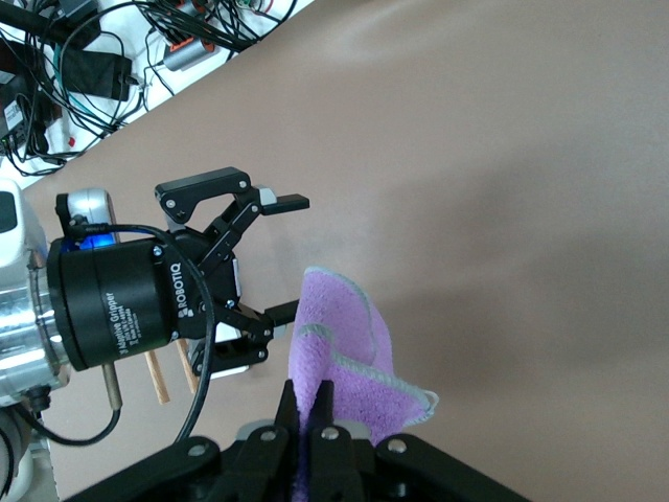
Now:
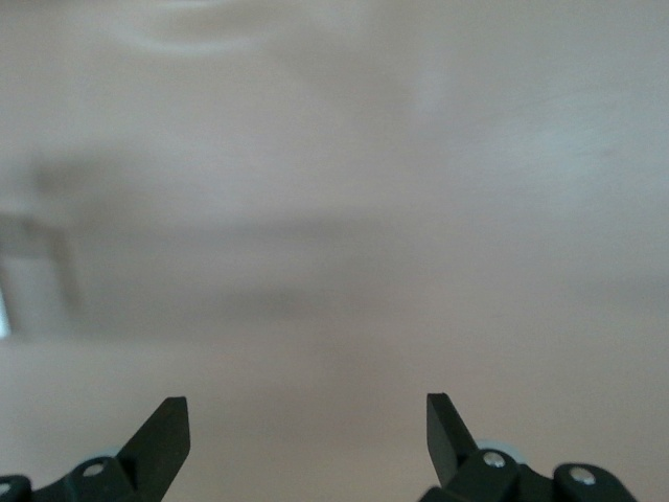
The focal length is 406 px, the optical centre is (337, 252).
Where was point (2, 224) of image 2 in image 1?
[244, 265]
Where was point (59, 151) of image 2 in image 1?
[290, 184]
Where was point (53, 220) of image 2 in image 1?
[290, 251]
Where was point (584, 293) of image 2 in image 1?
out of view
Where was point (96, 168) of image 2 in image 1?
[327, 191]
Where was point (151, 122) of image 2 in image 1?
[378, 132]
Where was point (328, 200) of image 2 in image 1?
[604, 157]
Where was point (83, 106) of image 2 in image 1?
[309, 136]
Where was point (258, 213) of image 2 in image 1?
[514, 194]
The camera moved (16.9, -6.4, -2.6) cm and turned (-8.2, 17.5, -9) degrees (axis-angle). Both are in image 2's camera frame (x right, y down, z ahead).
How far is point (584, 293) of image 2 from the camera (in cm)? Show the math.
Match in image 1: out of view, so can't triangulate
Depth: about 44.8 cm
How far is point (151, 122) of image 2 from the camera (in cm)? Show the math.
Match in image 1: (378, 132)
Lens distortion: small
Corrected for the turn = (378, 132) rotated by (8.2, -17.5, 9) degrees = (276, 62)
Disparity in x = 276 - 151 = 125 px
Pixels from centre = 276 - 337 = -61 px
Depth = (focal length * move right - pixels from centre * move ahead) / disparity = (406 * 16.9 - (-61) * (-2.6)) / 125 = (6861.4 - 158.6) / 125 = 6702.8 / 125 = 53.6 cm
